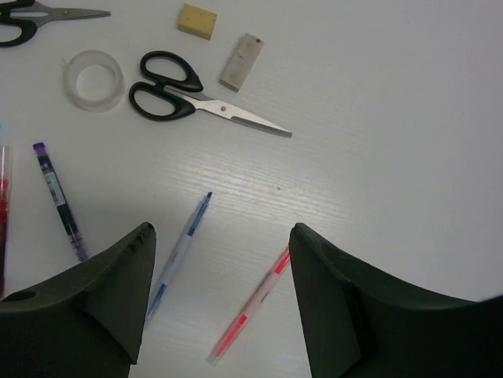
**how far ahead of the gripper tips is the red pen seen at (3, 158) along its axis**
Roughly 0.130 m.

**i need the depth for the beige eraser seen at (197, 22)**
Roughly 0.322 m.

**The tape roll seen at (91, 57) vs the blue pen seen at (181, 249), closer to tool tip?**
The blue pen.

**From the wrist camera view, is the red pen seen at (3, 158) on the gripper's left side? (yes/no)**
Yes.

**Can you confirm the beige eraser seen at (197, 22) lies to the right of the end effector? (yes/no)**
No.

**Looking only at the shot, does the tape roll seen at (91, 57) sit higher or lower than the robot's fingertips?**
Higher.

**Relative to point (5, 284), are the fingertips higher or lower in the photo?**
Higher.

